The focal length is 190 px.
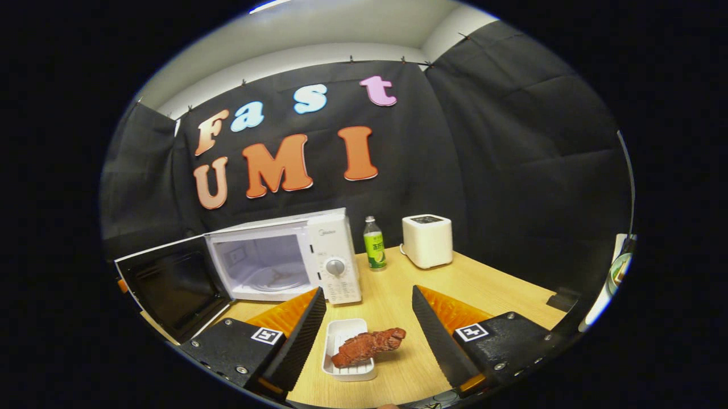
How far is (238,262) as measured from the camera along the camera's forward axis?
488 mm

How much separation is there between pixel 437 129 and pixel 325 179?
67.8 centimetres

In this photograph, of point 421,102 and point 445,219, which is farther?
point 421,102

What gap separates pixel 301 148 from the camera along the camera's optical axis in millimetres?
799

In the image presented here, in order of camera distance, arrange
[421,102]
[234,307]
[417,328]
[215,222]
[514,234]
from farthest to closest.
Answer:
[421,102] → [215,222] → [514,234] → [234,307] → [417,328]

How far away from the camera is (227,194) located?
30.02 inches

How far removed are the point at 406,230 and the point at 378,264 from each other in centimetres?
16.7

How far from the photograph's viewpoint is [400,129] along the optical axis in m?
0.85

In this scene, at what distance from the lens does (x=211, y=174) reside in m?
0.73

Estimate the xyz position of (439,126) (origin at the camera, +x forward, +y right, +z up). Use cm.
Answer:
(86.4, 41.0, 51.8)

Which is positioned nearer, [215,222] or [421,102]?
[215,222]

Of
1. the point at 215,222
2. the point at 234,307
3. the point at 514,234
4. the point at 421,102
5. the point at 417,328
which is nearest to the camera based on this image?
the point at 417,328

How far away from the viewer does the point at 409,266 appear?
22.58 inches

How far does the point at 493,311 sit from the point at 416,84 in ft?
4.13

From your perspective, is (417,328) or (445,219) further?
(445,219)

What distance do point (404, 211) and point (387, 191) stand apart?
0.444ft

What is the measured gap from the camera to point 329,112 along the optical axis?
0.80m

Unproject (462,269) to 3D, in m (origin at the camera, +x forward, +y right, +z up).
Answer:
(0.449, 0.279, -0.201)

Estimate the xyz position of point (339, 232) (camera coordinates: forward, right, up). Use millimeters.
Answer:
(363, -54, -54)

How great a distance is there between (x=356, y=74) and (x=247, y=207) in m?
1.06

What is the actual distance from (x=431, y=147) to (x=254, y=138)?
0.94 metres

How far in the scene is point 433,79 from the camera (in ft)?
2.85

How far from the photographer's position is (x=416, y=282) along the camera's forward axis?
0.45 metres
